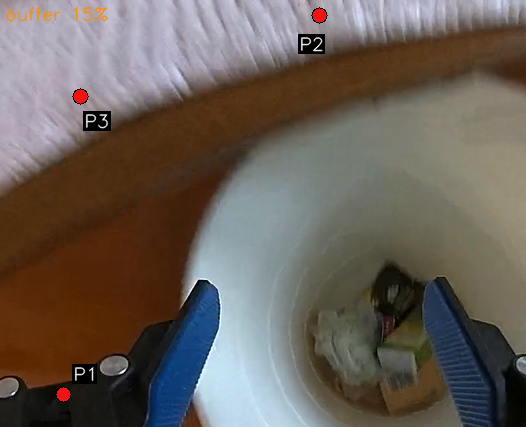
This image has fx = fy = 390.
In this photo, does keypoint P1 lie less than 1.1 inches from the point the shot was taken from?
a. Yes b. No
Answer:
b
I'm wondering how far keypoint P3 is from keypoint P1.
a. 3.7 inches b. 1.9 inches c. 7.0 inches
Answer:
a
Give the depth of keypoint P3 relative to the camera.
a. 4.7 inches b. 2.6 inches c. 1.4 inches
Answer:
a
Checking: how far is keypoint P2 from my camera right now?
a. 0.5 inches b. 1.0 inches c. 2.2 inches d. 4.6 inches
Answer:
d
